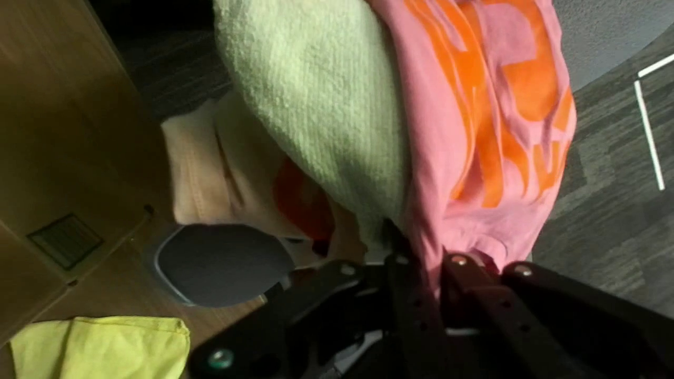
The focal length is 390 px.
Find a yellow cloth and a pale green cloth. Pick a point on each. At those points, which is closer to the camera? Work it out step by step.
Yellow cloth: at (120, 346), depth ~ 54.8 cm
Pale green cloth: at (307, 51), depth ~ 13.1 cm
Compare the depths: 13.1 < 54.8
Closer: pale green cloth
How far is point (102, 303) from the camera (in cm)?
54.0
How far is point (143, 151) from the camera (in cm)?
51.9
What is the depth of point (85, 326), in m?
0.530
